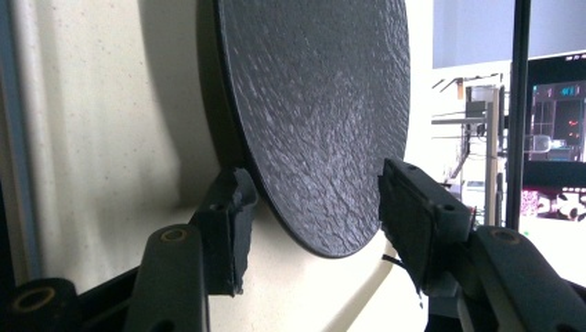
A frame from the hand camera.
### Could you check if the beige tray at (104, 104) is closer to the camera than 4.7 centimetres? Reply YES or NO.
NO

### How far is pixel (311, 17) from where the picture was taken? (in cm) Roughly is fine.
Close to 16 centimetres.

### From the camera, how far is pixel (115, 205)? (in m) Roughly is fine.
Somewhere near 0.09 metres.

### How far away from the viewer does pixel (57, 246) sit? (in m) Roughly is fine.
The depth is 0.08 metres.

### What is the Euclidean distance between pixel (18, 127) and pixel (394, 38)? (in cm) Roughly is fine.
Best guess: 26 centimetres.

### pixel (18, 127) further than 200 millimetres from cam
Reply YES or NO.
NO

